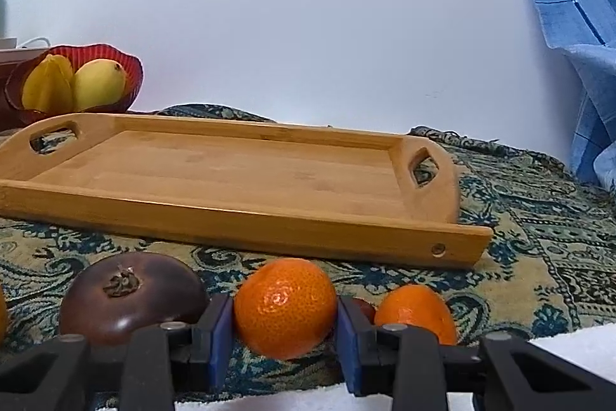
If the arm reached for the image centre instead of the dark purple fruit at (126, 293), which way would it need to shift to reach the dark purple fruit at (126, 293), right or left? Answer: Left.
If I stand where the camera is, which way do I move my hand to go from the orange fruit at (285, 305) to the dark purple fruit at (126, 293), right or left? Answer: Left.
